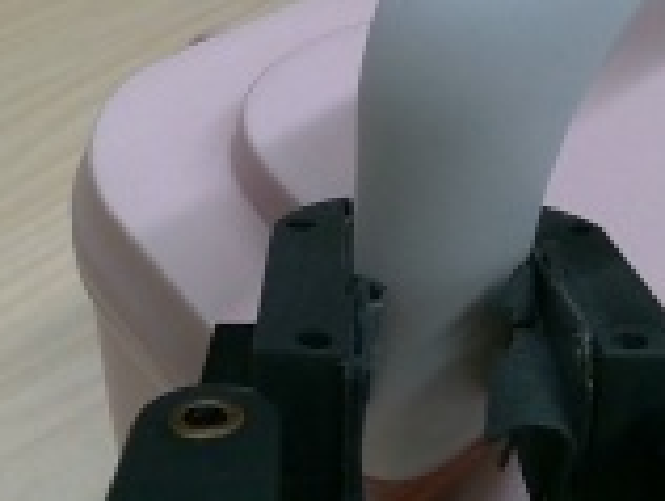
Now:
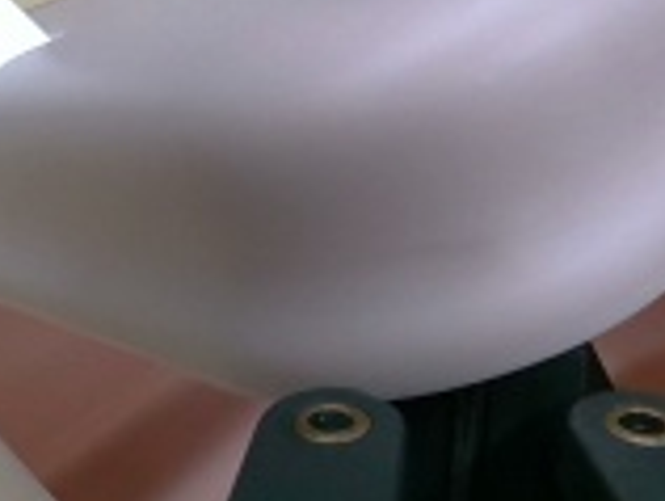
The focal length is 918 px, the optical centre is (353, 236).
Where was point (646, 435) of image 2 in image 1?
on the gripper
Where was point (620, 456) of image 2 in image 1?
on the gripper
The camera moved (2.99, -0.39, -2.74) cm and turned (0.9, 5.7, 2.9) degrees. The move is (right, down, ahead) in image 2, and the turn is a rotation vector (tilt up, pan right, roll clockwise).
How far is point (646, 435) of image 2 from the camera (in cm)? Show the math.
Same point in image 1: it moves with the camera, so can't triangulate
Depth: about 7.2 cm
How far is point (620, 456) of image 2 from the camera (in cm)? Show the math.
Same point in image 1: it moves with the camera, so can't triangulate
Depth: about 6.9 cm
